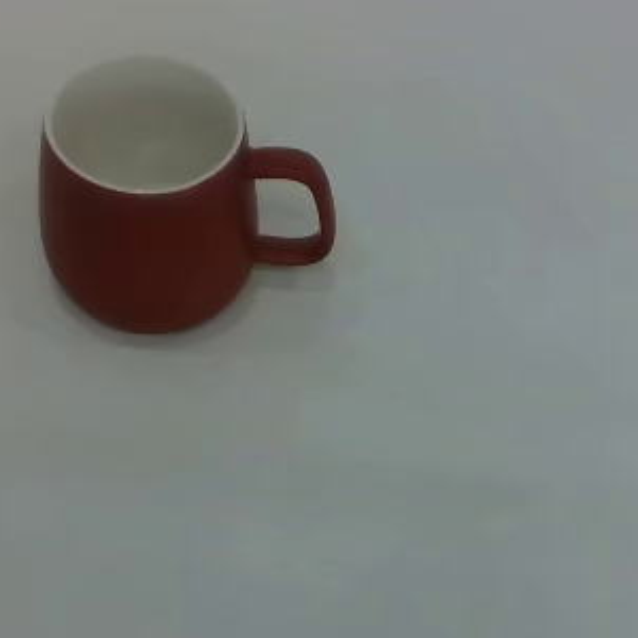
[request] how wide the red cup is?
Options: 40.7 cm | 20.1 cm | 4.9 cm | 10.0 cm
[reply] 10.0 cm
